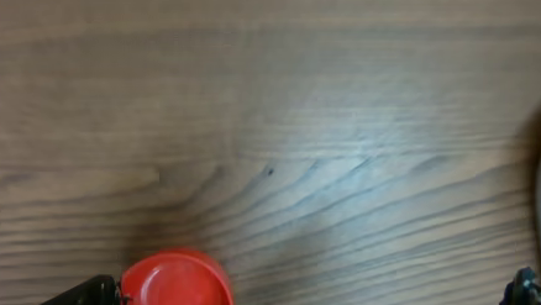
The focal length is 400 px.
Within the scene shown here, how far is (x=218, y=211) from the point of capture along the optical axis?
0.822ft

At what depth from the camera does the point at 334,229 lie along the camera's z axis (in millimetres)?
250

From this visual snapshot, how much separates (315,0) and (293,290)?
7.41 inches

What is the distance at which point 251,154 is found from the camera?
255 millimetres

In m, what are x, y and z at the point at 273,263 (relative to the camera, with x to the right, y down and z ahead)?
(0.002, 0.068, 0.247)

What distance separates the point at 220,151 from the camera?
255 millimetres

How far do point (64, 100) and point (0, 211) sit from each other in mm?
73

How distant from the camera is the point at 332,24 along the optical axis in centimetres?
26.5

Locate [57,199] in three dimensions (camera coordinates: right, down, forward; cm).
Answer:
(-12.4, 2.8, 25.1)

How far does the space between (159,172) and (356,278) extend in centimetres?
13.8

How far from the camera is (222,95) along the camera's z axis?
0.259 m

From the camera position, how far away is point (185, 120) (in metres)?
0.257

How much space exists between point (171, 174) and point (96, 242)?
5.7 cm

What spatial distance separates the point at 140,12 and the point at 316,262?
0.629 ft

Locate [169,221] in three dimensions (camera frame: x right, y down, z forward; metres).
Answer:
(-0.060, 0.042, 0.250)

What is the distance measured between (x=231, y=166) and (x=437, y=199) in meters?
0.135

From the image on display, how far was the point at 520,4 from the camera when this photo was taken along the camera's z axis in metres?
0.268

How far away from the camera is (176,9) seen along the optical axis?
0.265 meters
